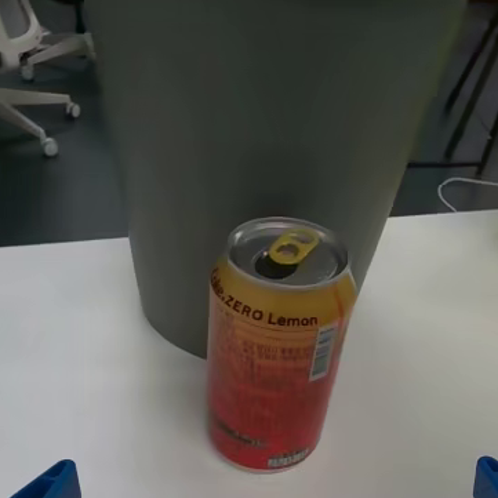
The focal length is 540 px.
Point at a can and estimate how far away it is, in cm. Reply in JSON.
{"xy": [277, 345], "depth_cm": 22.5}
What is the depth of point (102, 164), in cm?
204.8
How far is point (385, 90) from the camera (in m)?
0.24
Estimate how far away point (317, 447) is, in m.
0.31
